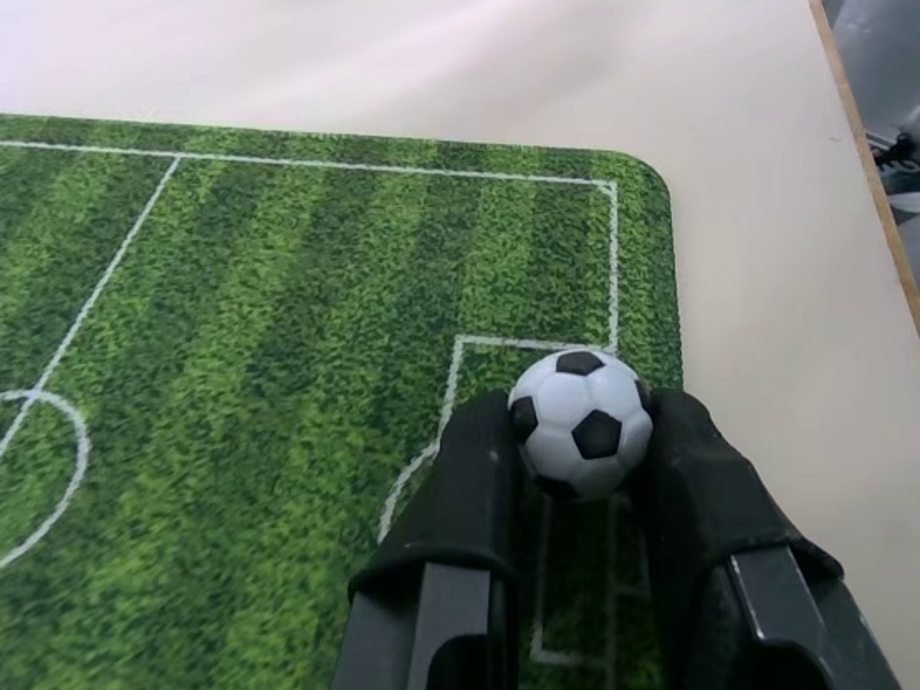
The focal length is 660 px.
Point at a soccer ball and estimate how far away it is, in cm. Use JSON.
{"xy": [581, 424], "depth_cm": 8.4}
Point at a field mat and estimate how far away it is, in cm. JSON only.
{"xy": [249, 414], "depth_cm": 11.3}
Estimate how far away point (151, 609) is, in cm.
9.3
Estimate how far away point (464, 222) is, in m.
0.141
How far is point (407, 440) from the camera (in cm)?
10.9
